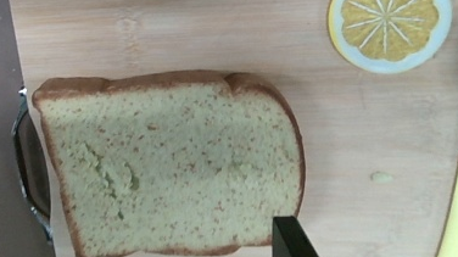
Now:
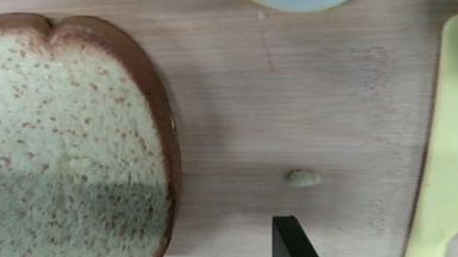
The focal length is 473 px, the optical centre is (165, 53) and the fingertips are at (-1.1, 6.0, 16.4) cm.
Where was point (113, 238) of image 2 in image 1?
[258, 217]
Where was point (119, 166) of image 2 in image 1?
[270, 168]
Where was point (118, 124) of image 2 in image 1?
[272, 142]
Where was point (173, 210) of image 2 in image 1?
[302, 196]
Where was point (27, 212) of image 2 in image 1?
[200, 201]
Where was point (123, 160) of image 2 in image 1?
[273, 164]
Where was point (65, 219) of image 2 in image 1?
[226, 205]
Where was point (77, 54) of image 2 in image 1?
[251, 98]
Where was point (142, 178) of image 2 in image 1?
[284, 176]
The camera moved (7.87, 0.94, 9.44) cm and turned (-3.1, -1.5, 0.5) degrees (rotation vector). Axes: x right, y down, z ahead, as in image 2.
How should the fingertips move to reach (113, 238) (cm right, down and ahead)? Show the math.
Same point in image 1: (258, 217)
Lens distortion: small
Corrected for the turn = (258, 217) rotated by (3.1, 1.5, -0.5) degrees = (271, 189)
Shift in x = 271 − 113 = 158 px
Pixels from centre = 271 − 165 = 106 px
Depth = (focal length × move right − pixels from centre × move ahead) ÷ shift = (473 × 7.87 − 106 × 9.44) ÷ 158 = (3722.51 − 1000.64) ÷ 158 = 2721.87 ÷ 158 = 17.2 cm
Right of the camera = (x − centre x) × depth ÷ focal length = (113 − 165) × 17.2 ÷ 473 = -1.9 cm
Down from the camera = (y − centre y) × depth ÷ focal length = (238 − 53) × 17.2 ÷ 473 = 6.7 cm
Offset = (right, down, depth) − fingertips = (-1.9, 6.7, 17.2) − (-1.1, 6.0, 16.4) = (-0.8, 0.7, 0.8) cm
Would closing now pinch that exact spot? maybe
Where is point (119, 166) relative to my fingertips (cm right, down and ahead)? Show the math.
Same point in image 1: (270, 168)
Lens distortion: small
Corrected for the turn = (270, 168) rotated by (3.1, 1.5, -0.5) degrees = (283, 141)
Shift in x = 283 − 119 = 164 px
Pixels from centre = 283 − 165 = 118 px
Depth = (focal length × move right − pixels from centre × move ahead) ÷ shift = (473 × 7.87 − 118 × 9.44) ÷ 164 = (3722.51 − 1113.92) ÷ 164 = 2608.59 ÷ 164 = 15.9 cm
Right of the camera = (x − centre x) × depth ÷ focal length = (119 − 165) × 15.9 ÷ 473 = -1.5 cm
Down from the camera = (y − centre y) × depth ÷ focal length = (166 − 53) × 15.9 ÷ 473 = 3.8 cm
Offset = (right, down, depth) − fingertips = (-1.5, 3.8, 15.9) − (-1.1, 6.0, 16.4) = (-0.4, -2.2, -0.5) cm
Would closing now pinch that exact spot? no
